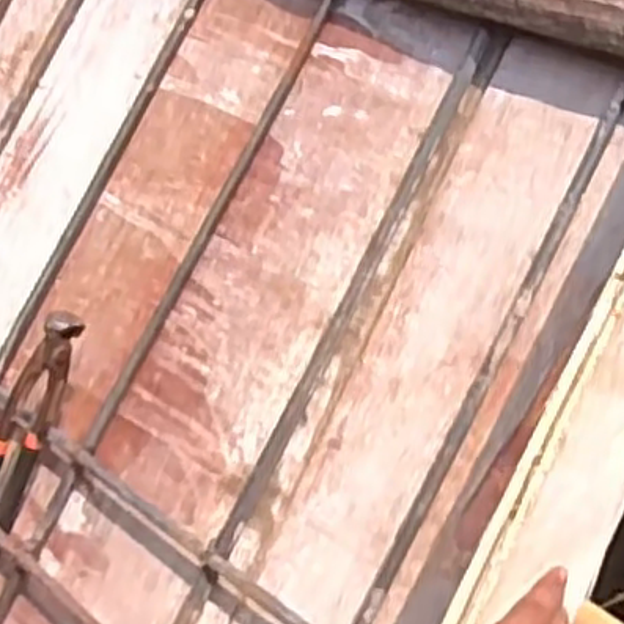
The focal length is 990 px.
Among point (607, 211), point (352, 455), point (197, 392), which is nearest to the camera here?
point (607, 211)

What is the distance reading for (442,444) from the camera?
0.654 metres

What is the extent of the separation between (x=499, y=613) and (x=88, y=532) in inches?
15.65

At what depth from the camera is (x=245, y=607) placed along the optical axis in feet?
2.322

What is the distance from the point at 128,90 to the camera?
89.6 cm

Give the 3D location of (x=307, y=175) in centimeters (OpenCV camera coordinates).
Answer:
(-0.3, -10.7, 77.2)

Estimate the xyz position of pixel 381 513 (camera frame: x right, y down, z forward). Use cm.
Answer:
(4.7, 13.3, 67.3)

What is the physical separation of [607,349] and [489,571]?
4.94 inches

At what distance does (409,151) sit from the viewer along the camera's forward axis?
2.364ft

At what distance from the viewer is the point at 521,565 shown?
51.1cm

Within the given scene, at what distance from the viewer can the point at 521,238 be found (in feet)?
2.166

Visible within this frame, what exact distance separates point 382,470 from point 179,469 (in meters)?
0.173

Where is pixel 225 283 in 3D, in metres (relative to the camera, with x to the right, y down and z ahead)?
(-0.067, -0.023, 0.793)

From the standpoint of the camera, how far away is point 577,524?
56.6cm

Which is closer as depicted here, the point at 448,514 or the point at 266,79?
the point at 448,514

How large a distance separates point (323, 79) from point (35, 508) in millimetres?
410

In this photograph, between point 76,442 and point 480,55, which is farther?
point 76,442

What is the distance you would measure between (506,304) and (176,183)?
0.324 metres

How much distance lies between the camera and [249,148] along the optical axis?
80.9cm

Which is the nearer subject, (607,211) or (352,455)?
(607,211)

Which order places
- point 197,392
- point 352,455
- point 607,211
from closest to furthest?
point 607,211
point 352,455
point 197,392

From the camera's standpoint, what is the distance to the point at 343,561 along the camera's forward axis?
682 millimetres

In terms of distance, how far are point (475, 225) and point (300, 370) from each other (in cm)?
16.4
